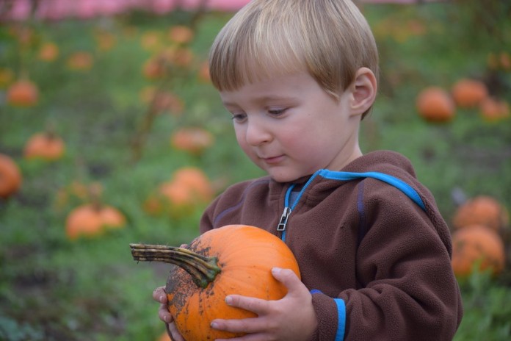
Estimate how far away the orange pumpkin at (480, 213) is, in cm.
423.0
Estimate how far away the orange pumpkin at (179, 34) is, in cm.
992.2
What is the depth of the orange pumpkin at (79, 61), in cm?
966.4
